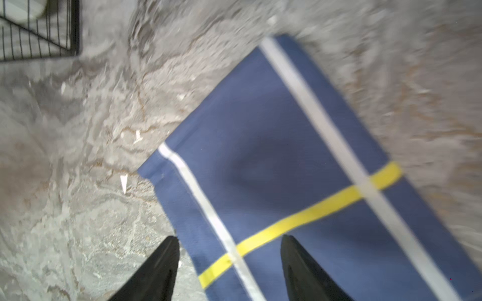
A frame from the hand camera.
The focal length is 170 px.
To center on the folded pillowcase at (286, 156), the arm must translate right.
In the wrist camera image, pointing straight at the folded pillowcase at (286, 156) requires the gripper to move up.
